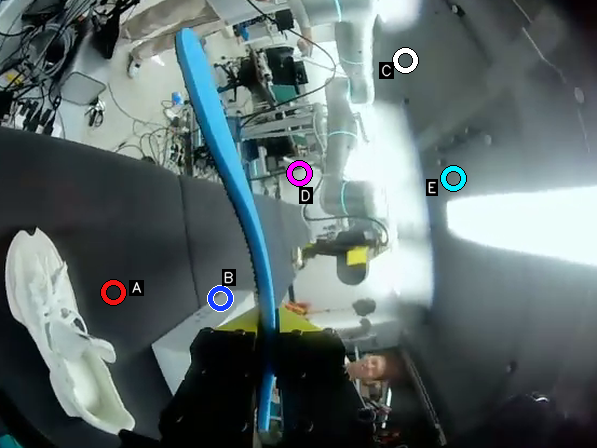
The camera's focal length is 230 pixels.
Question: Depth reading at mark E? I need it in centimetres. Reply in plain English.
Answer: About 301cm.

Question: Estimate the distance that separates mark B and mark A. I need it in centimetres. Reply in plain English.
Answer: Somewhere around 38cm.

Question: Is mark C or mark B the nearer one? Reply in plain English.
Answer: Mark B is closer.

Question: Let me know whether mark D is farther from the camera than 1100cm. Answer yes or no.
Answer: no

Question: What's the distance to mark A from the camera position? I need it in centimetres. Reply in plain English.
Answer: 29cm or so.

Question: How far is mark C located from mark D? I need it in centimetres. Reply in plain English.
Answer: Approximately 326cm.

